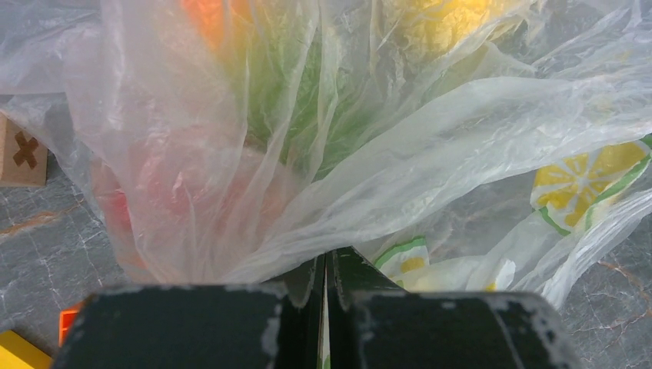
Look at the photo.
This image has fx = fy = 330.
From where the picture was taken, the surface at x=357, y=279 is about 8.3 cm away.
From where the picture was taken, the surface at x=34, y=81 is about 15.4 cm away.
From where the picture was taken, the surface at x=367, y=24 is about 18.3 cm away.
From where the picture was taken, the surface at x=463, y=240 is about 21.1 cm away.
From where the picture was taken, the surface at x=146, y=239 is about 15.3 cm away.
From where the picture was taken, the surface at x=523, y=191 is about 21.4 cm away.
